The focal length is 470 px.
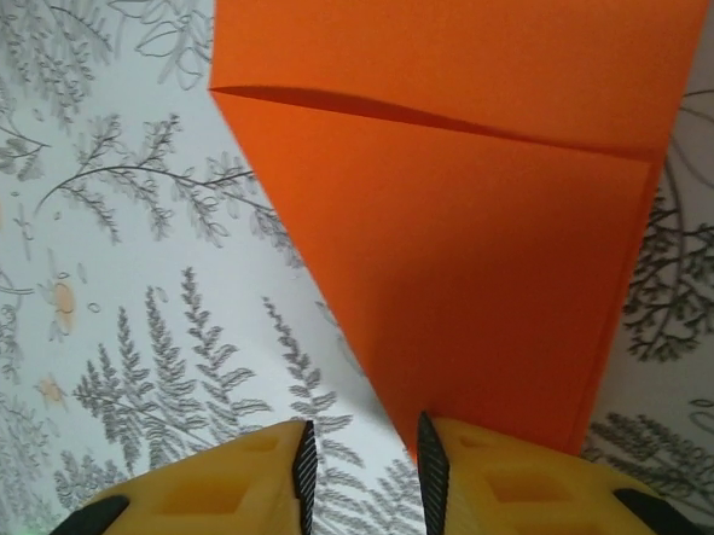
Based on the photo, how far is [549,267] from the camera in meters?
0.074

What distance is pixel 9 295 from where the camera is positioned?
0.193 metres

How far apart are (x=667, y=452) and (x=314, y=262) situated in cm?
7.1

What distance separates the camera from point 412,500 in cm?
10.2

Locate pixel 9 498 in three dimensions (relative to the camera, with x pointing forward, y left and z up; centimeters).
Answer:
(23.2, 17.0, -11.3)

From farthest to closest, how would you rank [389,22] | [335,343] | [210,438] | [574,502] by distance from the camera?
1. [210,438]
2. [335,343]
3. [389,22]
4. [574,502]

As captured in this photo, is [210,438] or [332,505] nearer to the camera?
[332,505]

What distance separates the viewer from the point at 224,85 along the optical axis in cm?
10.9

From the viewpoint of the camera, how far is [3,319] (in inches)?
7.91

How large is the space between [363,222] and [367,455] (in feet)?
0.175

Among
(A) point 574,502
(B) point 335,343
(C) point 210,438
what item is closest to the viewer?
(A) point 574,502

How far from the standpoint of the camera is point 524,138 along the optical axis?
0.237 feet

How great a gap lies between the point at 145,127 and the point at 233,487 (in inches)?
3.92

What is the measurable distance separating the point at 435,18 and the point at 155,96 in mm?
82

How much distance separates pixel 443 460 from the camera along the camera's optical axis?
73mm

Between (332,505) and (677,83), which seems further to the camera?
(332,505)

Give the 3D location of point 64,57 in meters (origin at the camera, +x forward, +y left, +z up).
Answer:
(0.144, 0.090, 0.065)

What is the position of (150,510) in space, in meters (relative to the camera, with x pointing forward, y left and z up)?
(0.061, 0.027, -0.031)

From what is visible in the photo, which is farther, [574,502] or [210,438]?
[210,438]

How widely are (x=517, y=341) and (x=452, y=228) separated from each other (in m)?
0.022

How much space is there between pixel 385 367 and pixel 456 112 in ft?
0.167

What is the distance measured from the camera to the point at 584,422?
3.05 inches

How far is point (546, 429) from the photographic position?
79mm
